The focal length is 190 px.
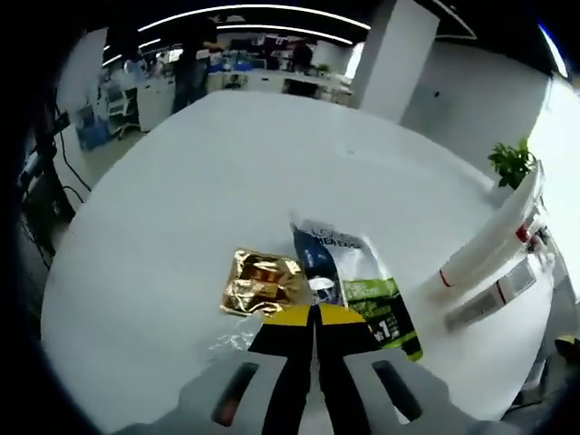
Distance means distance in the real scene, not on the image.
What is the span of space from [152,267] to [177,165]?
0.18 m

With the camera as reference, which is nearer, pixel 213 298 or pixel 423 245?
pixel 213 298

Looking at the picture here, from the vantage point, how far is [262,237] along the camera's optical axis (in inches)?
7.37

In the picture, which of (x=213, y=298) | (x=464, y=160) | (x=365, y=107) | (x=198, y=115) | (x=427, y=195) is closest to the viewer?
(x=213, y=298)

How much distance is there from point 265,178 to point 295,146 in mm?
128

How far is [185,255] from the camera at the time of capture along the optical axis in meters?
0.15

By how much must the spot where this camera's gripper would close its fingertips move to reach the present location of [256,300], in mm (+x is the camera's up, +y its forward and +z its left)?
(-12, 19, 40)

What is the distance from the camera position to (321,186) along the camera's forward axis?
0.884 ft

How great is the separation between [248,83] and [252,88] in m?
0.07

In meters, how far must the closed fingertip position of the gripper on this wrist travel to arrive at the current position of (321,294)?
0.01

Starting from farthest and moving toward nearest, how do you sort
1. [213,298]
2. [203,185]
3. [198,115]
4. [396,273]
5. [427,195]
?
[198,115] > [427,195] > [203,185] > [396,273] > [213,298]

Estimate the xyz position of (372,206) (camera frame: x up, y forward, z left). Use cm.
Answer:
(2.4, 26.7, -9.4)

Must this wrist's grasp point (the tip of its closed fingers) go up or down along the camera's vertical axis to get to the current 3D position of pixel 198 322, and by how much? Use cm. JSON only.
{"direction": "down", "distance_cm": 2.7}

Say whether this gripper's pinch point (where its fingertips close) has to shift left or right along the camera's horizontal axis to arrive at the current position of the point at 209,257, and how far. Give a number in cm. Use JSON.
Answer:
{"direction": "left", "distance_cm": 8.8}

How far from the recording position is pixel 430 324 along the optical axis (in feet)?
0.51

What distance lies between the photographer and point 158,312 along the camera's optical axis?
4.26 inches

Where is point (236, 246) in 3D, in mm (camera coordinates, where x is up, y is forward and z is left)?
(-22, 174, 68)

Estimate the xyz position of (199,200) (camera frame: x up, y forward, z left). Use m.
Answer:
(0.026, 0.199, 0.128)

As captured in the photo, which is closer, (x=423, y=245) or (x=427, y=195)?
(x=423, y=245)

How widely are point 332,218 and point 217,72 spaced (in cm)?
240.2

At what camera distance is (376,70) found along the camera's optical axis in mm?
1703

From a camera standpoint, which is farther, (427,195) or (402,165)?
(402,165)

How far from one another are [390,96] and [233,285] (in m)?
2.77

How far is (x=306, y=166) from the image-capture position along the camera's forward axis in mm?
299

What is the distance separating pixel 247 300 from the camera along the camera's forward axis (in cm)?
14.1

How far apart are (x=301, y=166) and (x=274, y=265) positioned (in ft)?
0.59

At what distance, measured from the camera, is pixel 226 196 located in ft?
0.70
